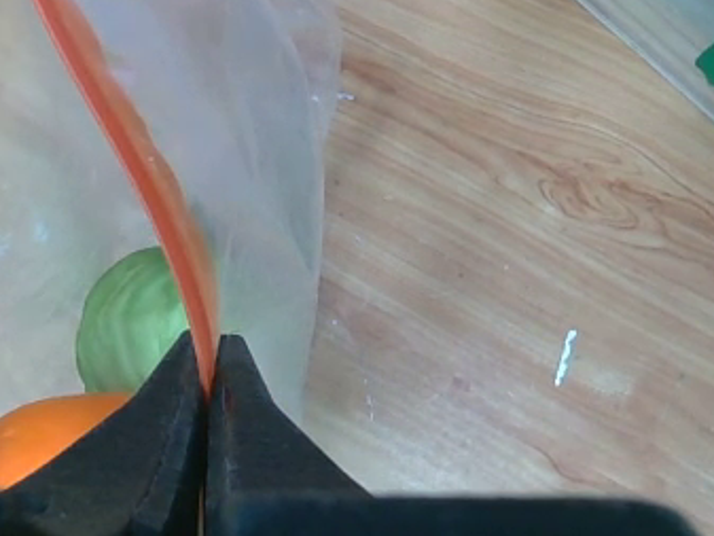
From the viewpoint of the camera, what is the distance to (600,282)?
388mm

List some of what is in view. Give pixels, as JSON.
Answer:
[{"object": "lime", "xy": [132, 316]}]

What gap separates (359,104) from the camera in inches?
15.27

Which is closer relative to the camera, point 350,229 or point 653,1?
point 653,1

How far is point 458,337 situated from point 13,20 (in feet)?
0.869

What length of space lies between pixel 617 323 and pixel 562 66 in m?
0.119

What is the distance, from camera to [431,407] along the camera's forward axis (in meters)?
0.386

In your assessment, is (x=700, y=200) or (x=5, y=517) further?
(x=700, y=200)

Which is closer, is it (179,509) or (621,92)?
(179,509)

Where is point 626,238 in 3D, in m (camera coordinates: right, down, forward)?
(0.120, -0.014, 0.388)

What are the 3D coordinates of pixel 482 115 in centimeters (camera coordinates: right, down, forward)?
(5.6, -7.0, 38.8)

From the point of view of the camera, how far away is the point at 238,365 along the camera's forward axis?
0.123 metres

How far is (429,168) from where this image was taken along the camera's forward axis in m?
0.388

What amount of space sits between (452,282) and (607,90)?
11.2cm

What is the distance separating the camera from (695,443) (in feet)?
1.271

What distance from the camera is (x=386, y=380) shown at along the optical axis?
0.386 metres

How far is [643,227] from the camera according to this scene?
0.389 metres

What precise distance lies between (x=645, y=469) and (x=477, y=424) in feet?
0.247
